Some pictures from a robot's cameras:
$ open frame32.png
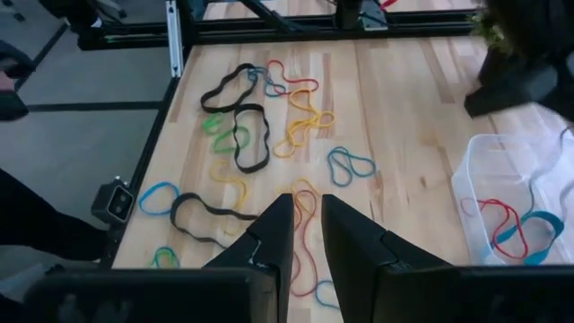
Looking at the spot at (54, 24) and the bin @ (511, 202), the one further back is the spot at (54, 24).
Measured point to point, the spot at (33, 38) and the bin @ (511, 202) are 321.3 cm apart.
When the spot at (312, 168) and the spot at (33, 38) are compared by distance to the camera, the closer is the spot at (312, 168).
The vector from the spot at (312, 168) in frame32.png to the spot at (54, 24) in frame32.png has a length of 304.0 cm.
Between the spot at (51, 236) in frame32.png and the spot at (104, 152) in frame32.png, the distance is 78.6 cm.
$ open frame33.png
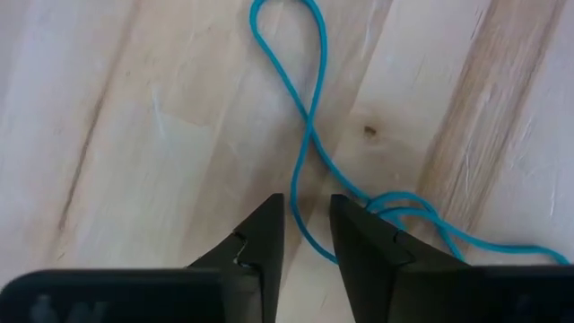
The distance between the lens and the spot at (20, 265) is 12.1 cm.
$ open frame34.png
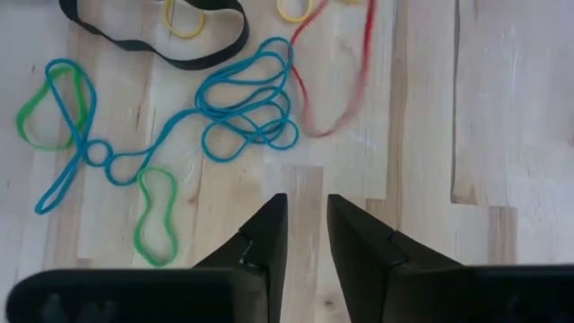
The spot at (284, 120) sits 20.8 cm from the camera.
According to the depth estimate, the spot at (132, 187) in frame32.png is 46.6 cm from the camera.
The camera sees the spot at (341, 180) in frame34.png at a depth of 20.3 cm.
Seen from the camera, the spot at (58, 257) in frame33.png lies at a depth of 11.9 cm.
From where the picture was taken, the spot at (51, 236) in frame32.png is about 91.3 cm away.
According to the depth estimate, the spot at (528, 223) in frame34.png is 19.2 cm from the camera.
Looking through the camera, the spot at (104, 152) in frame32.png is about 160.1 cm away.
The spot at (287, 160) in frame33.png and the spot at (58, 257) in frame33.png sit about 10.3 cm from each other.
